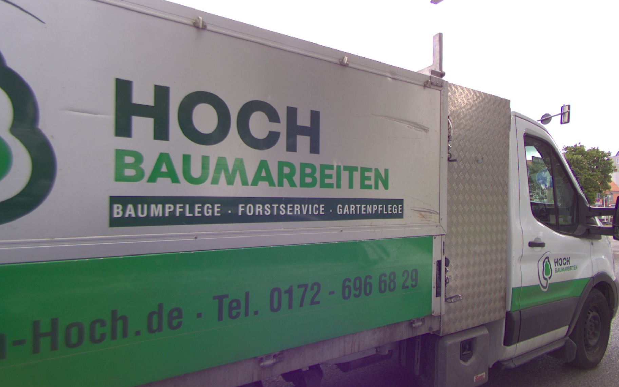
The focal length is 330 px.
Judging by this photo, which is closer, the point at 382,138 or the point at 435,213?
the point at 382,138

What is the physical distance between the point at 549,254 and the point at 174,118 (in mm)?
2946

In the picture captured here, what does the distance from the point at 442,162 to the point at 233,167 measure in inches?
52.3

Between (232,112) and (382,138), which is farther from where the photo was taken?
(382,138)

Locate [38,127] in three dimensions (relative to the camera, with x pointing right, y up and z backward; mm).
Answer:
(-880, 207, -1109)

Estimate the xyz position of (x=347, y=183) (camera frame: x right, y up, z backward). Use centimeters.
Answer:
(18, 4, -159)

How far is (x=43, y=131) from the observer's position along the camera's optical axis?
1.10 meters

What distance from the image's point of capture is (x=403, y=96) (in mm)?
1796

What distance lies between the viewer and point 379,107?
1679mm

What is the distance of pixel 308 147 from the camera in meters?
1.51

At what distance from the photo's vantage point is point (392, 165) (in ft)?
5.83

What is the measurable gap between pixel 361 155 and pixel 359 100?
10.3 inches

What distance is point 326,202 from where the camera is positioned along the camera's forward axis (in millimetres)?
1515

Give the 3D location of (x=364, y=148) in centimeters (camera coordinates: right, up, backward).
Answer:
(27, 21, -165)

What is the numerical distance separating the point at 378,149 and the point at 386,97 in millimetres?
275

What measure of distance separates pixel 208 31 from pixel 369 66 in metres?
0.81

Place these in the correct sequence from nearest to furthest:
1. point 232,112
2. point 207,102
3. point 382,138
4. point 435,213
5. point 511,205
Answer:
point 207,102 → point 232,112 → point 382,138 → point 435,213 → point 511,205

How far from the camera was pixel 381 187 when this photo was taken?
1.73 m

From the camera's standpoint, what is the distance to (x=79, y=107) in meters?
1.16

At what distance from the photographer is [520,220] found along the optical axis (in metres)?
2.59

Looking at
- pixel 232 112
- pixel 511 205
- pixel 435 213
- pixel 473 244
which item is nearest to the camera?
pixel 232 112

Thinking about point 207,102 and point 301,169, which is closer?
point 207,102

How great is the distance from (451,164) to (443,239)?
0.45 m
